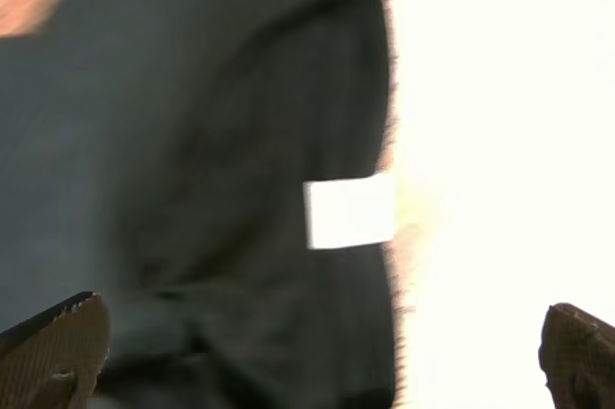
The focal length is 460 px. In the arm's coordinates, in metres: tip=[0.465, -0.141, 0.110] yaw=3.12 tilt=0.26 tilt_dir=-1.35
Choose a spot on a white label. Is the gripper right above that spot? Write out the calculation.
White label: pixel (348, 213)
Going straight down, the gripper lands at: (341, 183)
Gap right in the picture ≈ 0.003 m
Gap up in the picture ≈ -0.014 m
Picture right, in the arm's axes = (cos(yaw), sin(yaw)) = (cos(3.12), sin(3.12)) = (-1.000, 0.022)
Picture up, in the arm's axes = (-sin(yaw), cos(yaw)) = (-0.022, -1.000)
Move = gap right × picture right + gap up × picture up = 0.003 × (-1.000, 0.022) + (-0.014) × (-0.022, -1.000) = (-0.003, 0.014) m
New position = tip + move = (0.465, -0.141) + (-0.003, 0.014) = (0.462, -0.127) m
Distance to move = √((-0.003)² + 0.014²) = 0.014 m
Lined up (within 0.02 m)? 0.014 < 0.02, so yes
